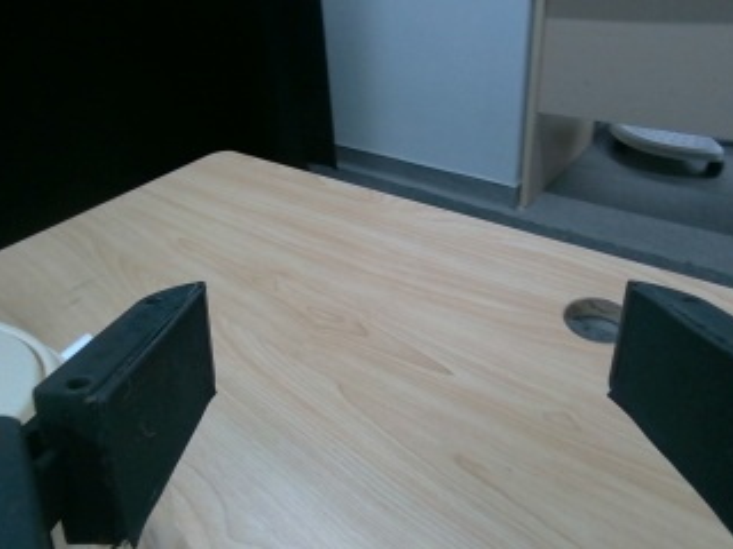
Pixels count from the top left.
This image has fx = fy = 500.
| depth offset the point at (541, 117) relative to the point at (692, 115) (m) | 0.29 |
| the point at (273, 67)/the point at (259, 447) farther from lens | point at (273, 67) |
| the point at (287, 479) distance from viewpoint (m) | 0.28 |
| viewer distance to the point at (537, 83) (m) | 1.39 |
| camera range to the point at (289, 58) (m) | 1.51 |
